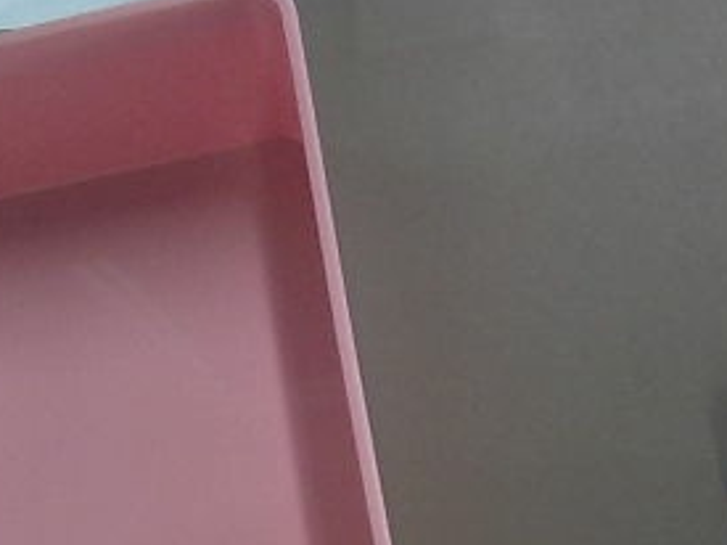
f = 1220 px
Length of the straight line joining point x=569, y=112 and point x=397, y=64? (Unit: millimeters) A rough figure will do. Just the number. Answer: 65
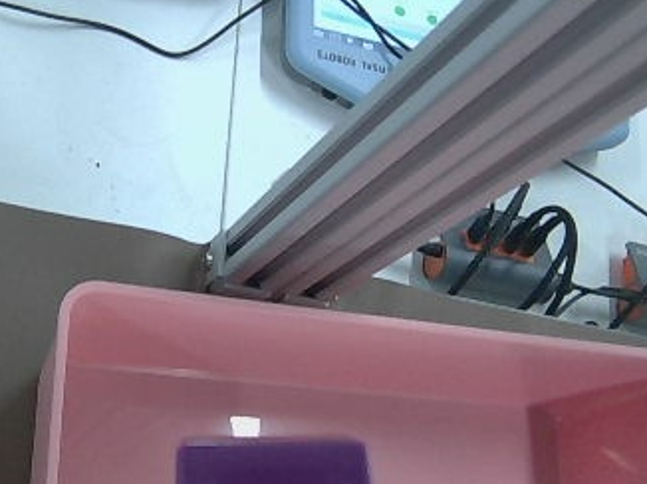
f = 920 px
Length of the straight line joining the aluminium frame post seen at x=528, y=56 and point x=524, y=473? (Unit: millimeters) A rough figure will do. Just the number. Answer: 304
